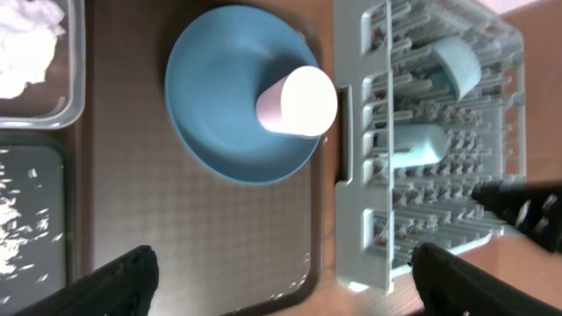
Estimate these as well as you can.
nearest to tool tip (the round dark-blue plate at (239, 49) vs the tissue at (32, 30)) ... The tissue.
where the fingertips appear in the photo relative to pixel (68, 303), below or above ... Above.
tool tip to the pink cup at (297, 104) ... 9.1 in.
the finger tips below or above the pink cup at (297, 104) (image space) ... Below.
